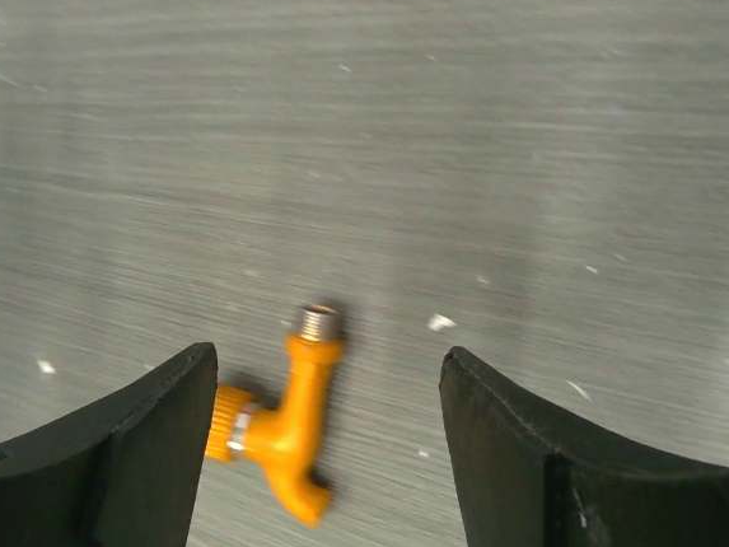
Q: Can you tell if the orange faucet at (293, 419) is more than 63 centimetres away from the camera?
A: Nope
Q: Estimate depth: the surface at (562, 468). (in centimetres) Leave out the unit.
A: 7.2
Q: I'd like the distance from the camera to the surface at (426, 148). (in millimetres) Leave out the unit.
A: 255
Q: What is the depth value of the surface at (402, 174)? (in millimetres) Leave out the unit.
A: 260
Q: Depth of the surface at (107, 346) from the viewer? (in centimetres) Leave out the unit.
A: 33.9
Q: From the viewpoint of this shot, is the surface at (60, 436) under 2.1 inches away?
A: Nope
